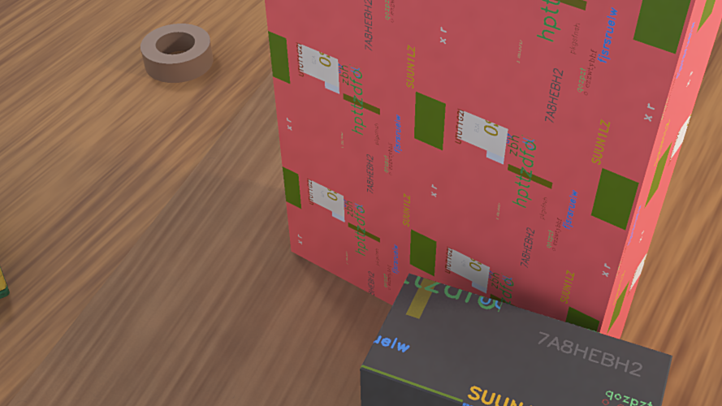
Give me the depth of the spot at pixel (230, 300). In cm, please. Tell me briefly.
The camera sees the spot at pixel (230, 300) at a depth of 55.4 cm.
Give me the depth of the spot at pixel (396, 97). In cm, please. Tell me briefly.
The camera sees the spot at pixel (396, 97) at a depth of 43.3 cm.
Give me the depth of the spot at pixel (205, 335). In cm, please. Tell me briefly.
The camera sees the spot at pixel (205, 335) at a depth of 53.5 cm.
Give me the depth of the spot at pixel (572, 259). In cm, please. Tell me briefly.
The camera sees the spot at pixel (572, 259) at a depth of 42.8 cm.
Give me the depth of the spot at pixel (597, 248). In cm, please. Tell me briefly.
The camera sees the spot at pixel (597, 248) at a depth of 41.4 cm.
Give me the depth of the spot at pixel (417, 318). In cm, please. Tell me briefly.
The camera sees the spot at pixel (417, 318) at a depth of 43.8 cm.
